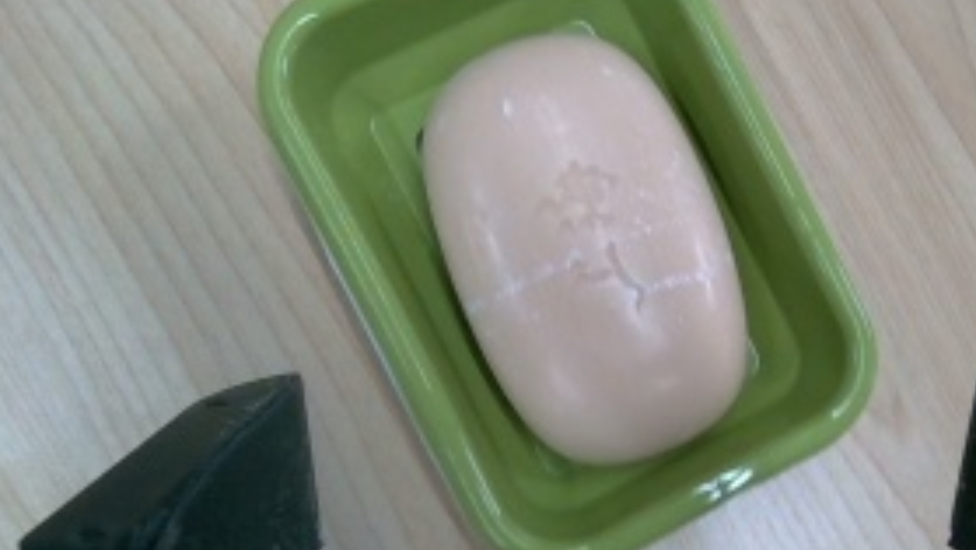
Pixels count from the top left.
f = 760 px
* **the soap span (cm):** 8.8
* **required jaw opening for the soap (cm):** 5.5
* **Distance (the soap at (585, 250), the green dish at (376, 36)) (cm):** 7.3
